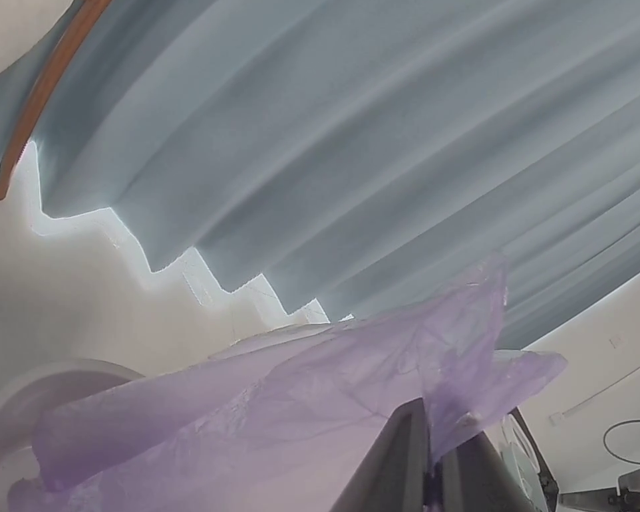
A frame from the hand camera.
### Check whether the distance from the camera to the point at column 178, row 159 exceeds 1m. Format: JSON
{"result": false}

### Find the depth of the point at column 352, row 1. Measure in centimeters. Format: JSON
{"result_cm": 41.5}

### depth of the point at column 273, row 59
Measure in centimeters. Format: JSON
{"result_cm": 47.5}

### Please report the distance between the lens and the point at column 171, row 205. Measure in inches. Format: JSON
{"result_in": 23.8}

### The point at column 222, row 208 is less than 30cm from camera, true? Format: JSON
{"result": false}

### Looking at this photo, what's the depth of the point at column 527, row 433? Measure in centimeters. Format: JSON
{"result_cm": 197.2}

